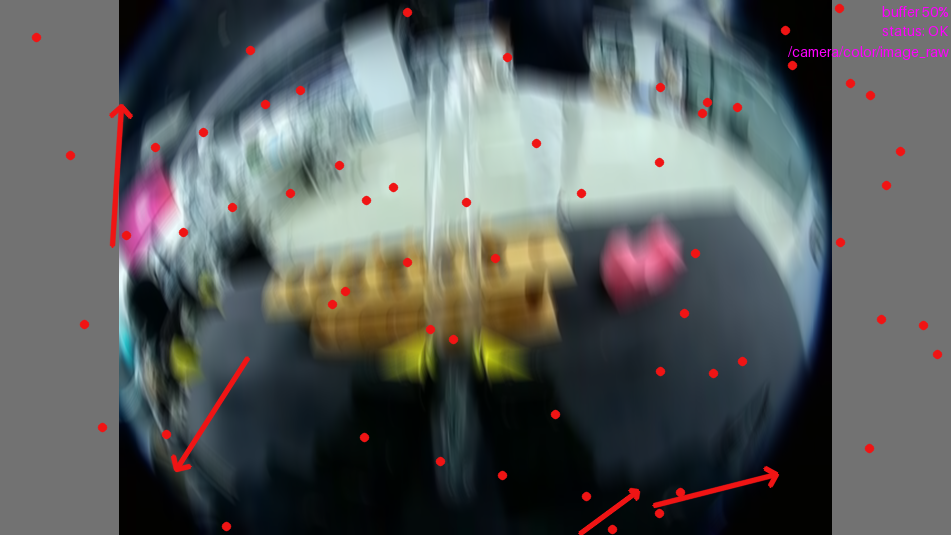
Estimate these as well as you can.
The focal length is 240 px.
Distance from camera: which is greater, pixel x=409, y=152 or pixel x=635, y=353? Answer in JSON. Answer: {"answer": "pixel x=409, y=152"}
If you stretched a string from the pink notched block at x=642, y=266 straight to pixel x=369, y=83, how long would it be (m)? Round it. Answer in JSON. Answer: {"answer_m": 5.2}
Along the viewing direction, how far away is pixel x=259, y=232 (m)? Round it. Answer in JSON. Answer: {"answer_m": 2.2}
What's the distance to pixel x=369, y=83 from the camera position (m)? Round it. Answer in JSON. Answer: {"answer_m": 3.4}
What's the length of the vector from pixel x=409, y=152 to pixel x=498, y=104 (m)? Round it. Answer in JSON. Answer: {"answer_m": 2.2}
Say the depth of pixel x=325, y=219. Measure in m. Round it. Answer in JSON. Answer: {"answer_m": 2.0}
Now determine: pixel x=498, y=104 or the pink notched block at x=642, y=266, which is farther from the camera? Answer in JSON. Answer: {"answer": "pixel x=498, y=104"}
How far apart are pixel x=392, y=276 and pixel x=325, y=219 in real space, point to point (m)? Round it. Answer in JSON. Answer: {"answer_m": 2.3}
